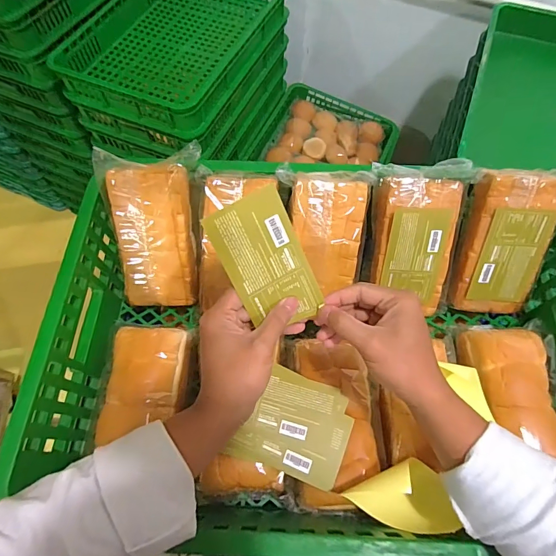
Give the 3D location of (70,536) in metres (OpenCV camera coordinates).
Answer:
(-0.145, 0.180, 0.277)

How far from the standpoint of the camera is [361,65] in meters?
1.44

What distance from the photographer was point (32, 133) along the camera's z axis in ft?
4.23

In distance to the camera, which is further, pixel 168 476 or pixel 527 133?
pixel 527 133

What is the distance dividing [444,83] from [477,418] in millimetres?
1351

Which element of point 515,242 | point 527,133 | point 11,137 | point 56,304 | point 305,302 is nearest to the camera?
point 305,302

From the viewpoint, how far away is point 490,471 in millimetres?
294

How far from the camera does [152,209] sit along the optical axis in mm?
463

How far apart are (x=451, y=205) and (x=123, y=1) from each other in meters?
1.11

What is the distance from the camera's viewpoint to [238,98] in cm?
104.0

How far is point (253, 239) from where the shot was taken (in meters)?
0.34

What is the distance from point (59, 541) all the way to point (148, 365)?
0.20m

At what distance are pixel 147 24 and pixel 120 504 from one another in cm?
124.5

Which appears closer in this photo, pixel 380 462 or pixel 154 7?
pixel 380 462

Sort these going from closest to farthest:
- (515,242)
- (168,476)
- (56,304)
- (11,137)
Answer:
(168,476) < (56,304) < (515,242) < (11,137)

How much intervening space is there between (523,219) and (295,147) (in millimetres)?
973

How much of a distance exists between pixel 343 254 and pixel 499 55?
0.92 meters

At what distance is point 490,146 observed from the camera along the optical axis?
3.582ft

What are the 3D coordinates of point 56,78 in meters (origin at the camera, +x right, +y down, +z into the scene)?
(-0.574, -0.516, 0.970)

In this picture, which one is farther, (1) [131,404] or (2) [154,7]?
(2) [154,7]

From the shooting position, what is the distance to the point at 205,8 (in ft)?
3.75

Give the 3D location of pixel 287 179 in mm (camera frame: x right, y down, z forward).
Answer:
(12, -121, 466)

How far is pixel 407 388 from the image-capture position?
12.64 inches
